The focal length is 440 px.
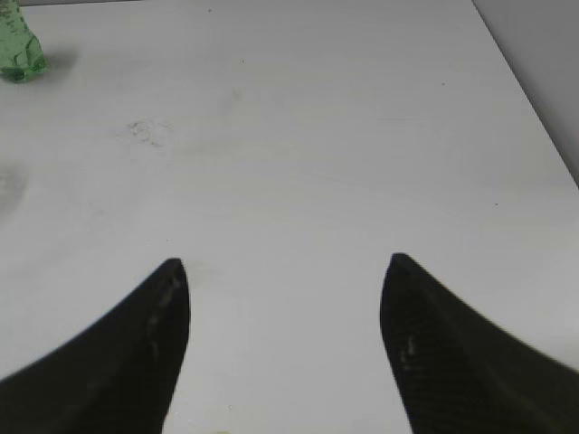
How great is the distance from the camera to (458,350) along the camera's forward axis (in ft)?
0.26

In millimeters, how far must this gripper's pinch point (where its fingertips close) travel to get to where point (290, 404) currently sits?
223

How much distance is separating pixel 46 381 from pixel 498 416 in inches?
2.61

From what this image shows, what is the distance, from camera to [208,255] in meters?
0.38

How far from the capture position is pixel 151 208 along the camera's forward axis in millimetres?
413

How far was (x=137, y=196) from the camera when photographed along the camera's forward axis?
0.42 m

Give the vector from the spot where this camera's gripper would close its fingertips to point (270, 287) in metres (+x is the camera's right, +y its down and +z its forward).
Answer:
(-0.016, 0.046, 0.242)

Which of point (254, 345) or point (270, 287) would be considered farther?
point (270, 287)

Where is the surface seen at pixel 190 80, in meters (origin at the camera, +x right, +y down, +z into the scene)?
(-0.119, -0.143, 0.526)

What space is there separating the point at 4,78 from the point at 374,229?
470mm

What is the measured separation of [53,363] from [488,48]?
595 mm

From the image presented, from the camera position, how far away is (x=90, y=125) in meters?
0.48

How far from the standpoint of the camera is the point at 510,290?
36.0cm

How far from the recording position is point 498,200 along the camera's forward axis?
41.3cm

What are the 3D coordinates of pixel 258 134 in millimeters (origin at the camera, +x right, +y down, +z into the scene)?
(-35, -70, 470)

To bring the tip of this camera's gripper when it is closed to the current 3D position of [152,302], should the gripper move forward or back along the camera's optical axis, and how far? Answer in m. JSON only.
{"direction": "back", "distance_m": 0.030}

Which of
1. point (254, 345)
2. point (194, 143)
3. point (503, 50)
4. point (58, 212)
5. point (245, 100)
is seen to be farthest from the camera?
point (503, 50)

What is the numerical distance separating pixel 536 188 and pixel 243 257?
0.919 ft

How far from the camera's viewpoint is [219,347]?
0.34 meters

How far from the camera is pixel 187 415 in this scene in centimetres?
30.8

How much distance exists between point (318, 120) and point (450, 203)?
0.16 meters

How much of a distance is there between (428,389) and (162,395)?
56 mm

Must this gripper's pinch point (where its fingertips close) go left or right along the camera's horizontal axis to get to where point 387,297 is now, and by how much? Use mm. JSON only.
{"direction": "right", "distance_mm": 26}

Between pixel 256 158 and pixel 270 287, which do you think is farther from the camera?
pixel 256 158

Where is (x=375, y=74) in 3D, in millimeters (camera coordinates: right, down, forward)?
(99, -149, 525)

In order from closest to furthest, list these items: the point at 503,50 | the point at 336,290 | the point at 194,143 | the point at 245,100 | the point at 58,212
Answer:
the point at 336,290, the point at 58,212, the point at 194,143, the point at 245,100, the point at 503,50

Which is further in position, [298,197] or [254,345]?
[298,197]
